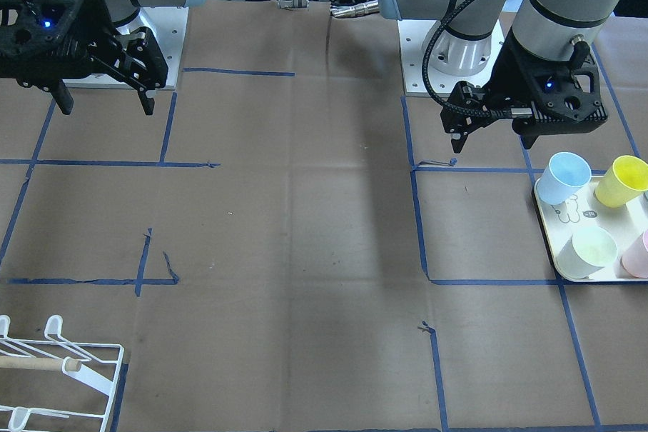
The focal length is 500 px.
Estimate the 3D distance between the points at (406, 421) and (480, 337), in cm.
18.8
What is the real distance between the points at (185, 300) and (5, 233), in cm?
34.8
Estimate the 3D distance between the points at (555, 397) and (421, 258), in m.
0.30
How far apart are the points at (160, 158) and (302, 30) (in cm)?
45.3
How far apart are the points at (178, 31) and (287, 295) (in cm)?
68.0
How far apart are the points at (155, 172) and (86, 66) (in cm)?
55.2
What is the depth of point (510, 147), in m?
1.03
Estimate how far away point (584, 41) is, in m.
0.45
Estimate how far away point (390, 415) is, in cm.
75.5
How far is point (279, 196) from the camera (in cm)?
93.9
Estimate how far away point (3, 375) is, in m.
0.75
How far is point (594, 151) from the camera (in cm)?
102.8
